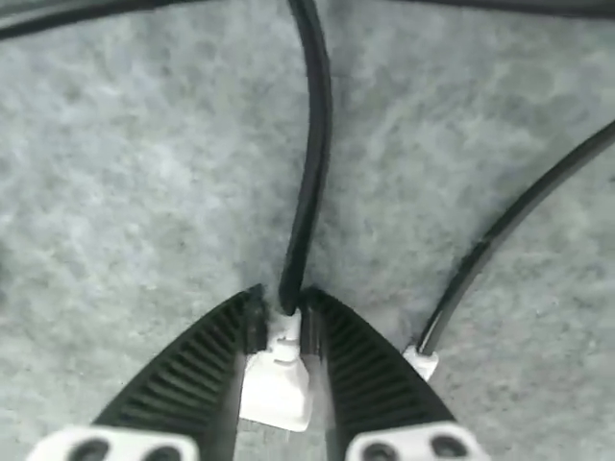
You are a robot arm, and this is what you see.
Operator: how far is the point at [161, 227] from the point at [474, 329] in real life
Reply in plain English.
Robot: ~92 millimetres
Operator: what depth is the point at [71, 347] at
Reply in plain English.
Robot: Close to 139 millimetres.
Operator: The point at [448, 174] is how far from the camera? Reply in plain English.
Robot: It's roughly 102 millimetres from the lens.
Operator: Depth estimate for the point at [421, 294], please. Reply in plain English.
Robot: Maybe 121 millimetres.
